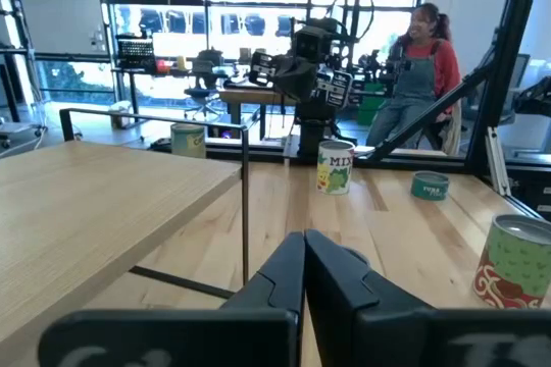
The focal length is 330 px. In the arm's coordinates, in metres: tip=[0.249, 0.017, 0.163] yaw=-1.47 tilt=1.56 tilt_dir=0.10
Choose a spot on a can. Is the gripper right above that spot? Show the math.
Can: pixel (528, 241)
Spot straight below the gripper: (295, 319)
Offset right in the picture ≈ 0.234 m
Offset up in the picture ≈ 0.172 m
Picture right, in the arm's axes = (cos(yaw), sin(yaw)) = (cos(-1.47), sin(-1.47)) = (0.101, -0.995)
Picture up, in the arm's axes = (-sin(yaw), cos(yaw)) = (0.995, 0.101)
Move = offset right × picture right + offset up × picture up = 0.234 × (0.101, -0.995) + 0.172 × (0.995, 0.101) = (0.195, -0.215) m
New position = tip + move = (0.249, 0.017) + (0.195, -0.215) = (0.444, -0.198) m
Length of the move = √(0.195² + (-0.215)²) = 0.290 m
Lined up (within 0.02 m)? 0.290 ≥ 0.02, so no
